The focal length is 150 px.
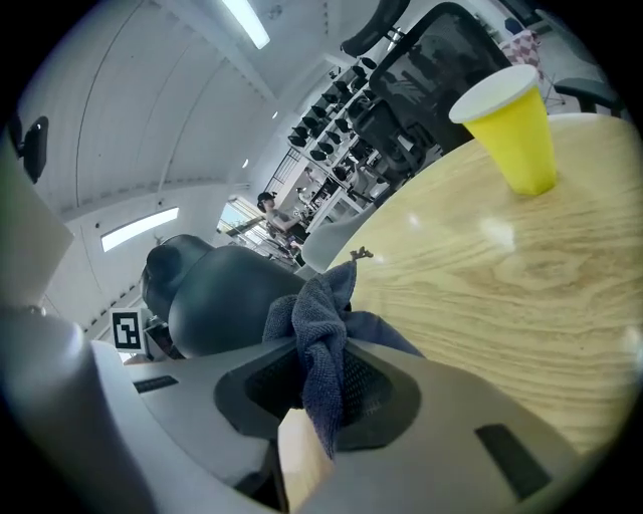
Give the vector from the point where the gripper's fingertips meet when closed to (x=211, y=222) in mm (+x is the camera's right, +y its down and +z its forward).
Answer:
(-2594, -942, 2940)

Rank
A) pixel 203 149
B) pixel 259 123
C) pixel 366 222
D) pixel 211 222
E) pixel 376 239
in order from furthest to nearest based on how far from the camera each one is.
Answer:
pixel 211 222 > pixel 259 123 > pixel 203 149 > pixel 366 222 > pixel 376 239

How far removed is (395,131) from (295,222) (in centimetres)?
144.1

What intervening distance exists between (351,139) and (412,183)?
2.426 metres

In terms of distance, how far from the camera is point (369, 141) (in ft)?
3.492

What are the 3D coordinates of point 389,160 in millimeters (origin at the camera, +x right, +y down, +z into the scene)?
(610, -909, 1163)

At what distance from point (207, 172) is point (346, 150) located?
2.460 meters

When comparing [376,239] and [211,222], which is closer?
[376,239]

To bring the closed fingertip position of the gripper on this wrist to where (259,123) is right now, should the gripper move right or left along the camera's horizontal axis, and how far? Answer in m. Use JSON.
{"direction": "left", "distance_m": 1.286}

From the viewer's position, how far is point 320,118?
184.0 cm

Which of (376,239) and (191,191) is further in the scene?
(191,191)

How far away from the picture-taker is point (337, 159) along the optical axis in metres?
2.053

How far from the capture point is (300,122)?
5.870 ft

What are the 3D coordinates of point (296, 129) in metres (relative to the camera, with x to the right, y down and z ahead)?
(-0.377, -1.961, 1.829)

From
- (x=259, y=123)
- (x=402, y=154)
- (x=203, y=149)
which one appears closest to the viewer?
(x=402, y=154)

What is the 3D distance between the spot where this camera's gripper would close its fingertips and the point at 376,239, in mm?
200

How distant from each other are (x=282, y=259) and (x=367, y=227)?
4631 millimetres

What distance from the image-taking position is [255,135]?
100.36 inches

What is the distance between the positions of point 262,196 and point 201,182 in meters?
1.427

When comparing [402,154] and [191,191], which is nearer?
[402,154]

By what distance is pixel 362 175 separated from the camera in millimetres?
1541

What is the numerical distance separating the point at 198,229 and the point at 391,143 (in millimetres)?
3836

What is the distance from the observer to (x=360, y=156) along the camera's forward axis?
199.0cm

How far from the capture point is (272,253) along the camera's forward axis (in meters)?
4.871

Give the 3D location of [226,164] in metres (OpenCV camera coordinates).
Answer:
(-1.937, -1.949, 2.467)

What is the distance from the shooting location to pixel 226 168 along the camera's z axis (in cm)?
254.8
